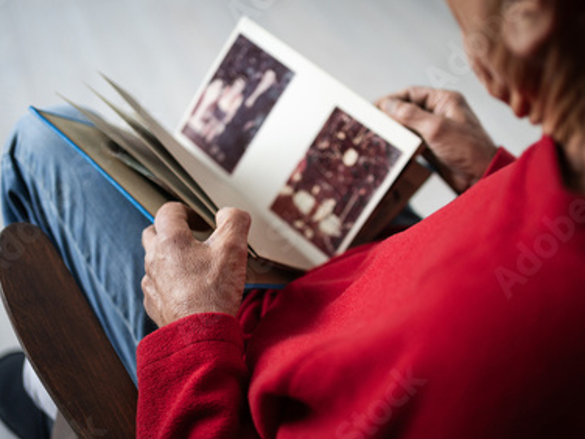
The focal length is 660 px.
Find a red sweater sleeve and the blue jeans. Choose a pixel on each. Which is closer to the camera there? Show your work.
Red sweater sleeve: pixel (196, 403), depth: about 54.6 cm
Blue jeans: pixel (86, 224), depth: about 74.4 cm
Depths: 54.6 < 74.4
Closer to the camera: red sweater sleeve
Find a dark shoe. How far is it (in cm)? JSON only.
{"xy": [16, 402], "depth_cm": 99.2}
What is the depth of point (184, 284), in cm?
61.2
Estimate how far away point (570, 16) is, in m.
0.408
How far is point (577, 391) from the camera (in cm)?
46.8
